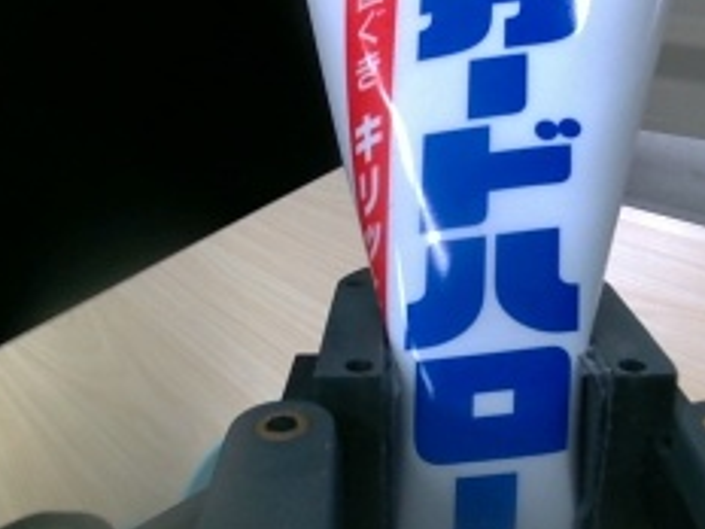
<question>Need depth of pixel (183,281) from the camera. Roughly is fine. Tell me briefly.</question>
<answer>Somewhere near 527mm.</answer>
<question>How far from the camera would you say pixel (16,360) is? Roughly is fine. Tell me briefly.</question>
<answer>Approximately 483mm.</answer>
<question>Range to pixel (381,4)? Roughly is fine. Tell me briefly.</question>
<answer>Approximately 78mm.</answer>
